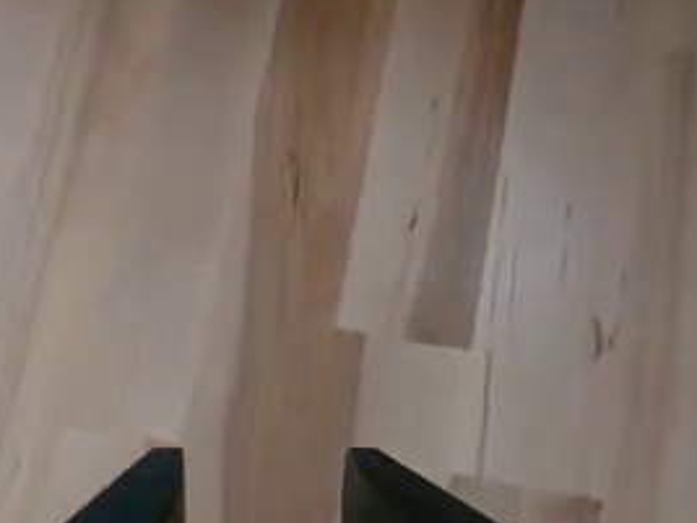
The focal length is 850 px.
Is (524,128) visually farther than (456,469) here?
Yes

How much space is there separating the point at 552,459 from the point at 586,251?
68mm

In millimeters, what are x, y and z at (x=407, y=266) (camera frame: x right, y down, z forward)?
(18, 2, 290)

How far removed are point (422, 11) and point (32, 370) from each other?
192 mm

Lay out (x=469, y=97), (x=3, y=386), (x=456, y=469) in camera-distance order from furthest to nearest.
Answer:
(x=469, y=97)
(x=3, y=386)
(x=456, y=469)

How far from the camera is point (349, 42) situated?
12.68 inches

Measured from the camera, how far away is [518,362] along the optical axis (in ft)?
0.906

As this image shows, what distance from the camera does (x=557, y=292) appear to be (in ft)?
0.929

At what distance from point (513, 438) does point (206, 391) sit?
0.326ft

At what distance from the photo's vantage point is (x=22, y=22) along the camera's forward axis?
0.341 m

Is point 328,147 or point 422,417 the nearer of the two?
point 422,417

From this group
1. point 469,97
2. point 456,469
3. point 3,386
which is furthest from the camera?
point 469,97

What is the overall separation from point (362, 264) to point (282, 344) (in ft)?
0.127

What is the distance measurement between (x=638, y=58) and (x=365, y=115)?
91mm

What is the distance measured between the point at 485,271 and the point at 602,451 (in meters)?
0.066

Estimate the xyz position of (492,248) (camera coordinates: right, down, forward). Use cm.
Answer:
(4.6, -0.4, 29.0)

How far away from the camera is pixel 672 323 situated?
0.909ft

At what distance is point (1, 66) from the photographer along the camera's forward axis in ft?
1.096

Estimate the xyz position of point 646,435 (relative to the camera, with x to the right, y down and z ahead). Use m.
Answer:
(0.087, 0.053, 0.266)

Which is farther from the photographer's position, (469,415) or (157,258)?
(157,258)

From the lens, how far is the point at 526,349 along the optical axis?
27.7 cm

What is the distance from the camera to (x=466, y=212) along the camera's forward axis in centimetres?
29.5

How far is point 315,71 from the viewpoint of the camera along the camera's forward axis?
0.319 m
